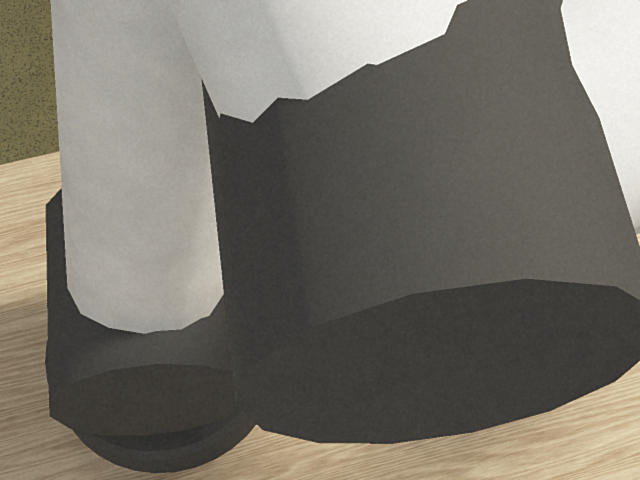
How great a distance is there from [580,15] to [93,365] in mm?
315

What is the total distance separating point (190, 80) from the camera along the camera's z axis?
0.346 metres

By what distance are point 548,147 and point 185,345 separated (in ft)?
1.021

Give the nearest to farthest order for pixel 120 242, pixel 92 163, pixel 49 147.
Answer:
pixel 92 163 → pixel 120 242 → pixel 49 147

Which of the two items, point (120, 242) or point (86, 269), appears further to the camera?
point (86, 269)

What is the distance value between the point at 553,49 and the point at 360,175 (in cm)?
6.5

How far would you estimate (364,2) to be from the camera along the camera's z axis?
0.241m

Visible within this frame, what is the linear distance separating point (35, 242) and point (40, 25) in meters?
1.285

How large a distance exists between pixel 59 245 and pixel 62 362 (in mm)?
66

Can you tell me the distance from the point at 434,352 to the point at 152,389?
314 millimetres

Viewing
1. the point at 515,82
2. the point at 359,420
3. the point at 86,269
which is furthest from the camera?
the point at 86,269

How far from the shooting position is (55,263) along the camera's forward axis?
55.6 centimetres

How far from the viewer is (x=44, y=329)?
26.50 inches

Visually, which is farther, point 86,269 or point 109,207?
point 86,269

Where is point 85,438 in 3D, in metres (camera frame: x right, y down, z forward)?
(-0.134, 0.114, 0.607)

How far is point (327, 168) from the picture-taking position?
0.237 meters

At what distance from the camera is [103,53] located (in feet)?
1.115

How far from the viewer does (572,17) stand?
0.280 m

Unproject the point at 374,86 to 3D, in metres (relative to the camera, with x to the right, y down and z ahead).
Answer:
(0.012, -0.035, 0.240)

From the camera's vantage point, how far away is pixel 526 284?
0.719ft

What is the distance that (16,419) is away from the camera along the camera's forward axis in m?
0.646

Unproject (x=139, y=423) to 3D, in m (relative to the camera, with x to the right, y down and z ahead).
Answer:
(-0.098, 0.100, 0.578)
